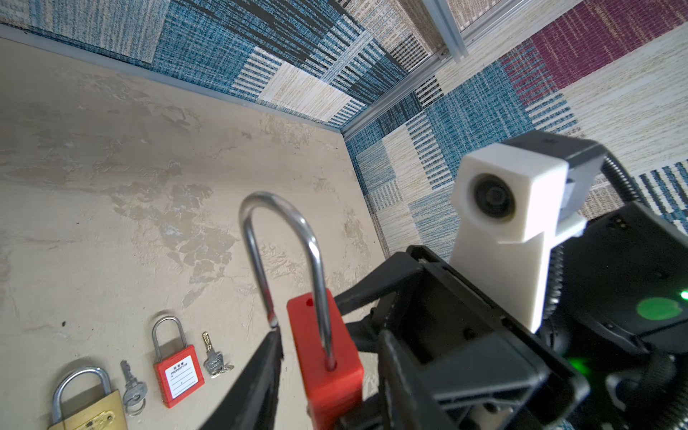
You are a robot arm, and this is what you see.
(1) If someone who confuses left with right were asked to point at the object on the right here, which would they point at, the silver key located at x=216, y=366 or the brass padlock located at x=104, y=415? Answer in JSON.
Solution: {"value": "the brass padlock"}
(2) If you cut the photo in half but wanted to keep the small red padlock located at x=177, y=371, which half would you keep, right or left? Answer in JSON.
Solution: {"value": "left"}
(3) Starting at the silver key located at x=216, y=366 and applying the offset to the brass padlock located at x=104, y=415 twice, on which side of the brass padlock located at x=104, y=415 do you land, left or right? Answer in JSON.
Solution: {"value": "left"}
